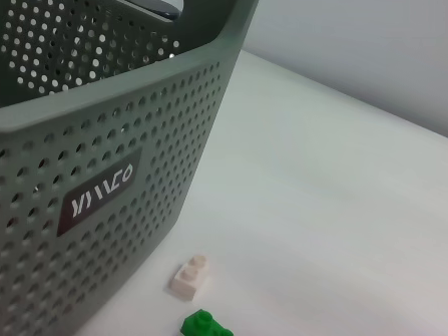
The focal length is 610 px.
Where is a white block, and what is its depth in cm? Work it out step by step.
Pixel: (189, 278)
Edge pixels: (178, 295), (205, 256)
Apparent span = √((205 − 178)² + (295 − 256)²) = 47 px
Real span ≈ 3.1 cm
Depth = focal length × real span / apparent span = 610 × 3.1 / 47 = 40.2 cm
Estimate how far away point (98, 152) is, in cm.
24.4
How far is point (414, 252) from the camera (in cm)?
50.0
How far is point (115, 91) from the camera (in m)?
0.220
